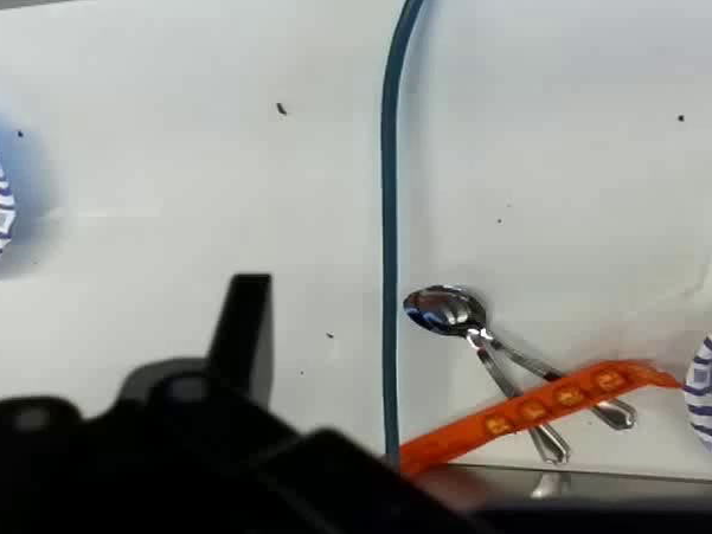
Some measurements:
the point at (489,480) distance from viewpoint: 59.0 cm
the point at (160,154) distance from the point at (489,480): 30.3 cm
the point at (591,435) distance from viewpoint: 56.9 cm
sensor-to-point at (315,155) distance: 50.2 cm
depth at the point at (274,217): 52.9 cm
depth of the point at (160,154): 52.1 cm
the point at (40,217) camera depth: 56.3 cm
